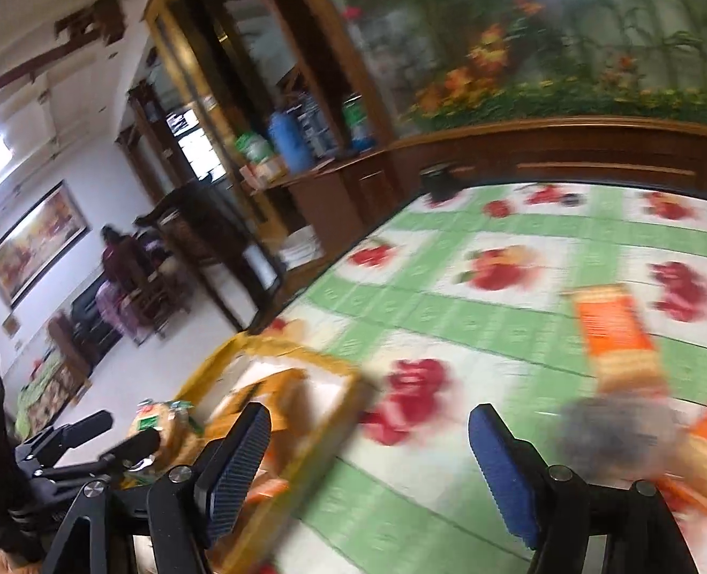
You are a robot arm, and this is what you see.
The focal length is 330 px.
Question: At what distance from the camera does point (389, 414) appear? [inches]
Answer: 9.7

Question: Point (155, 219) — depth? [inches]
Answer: 31.7

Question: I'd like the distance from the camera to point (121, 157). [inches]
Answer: 146.6

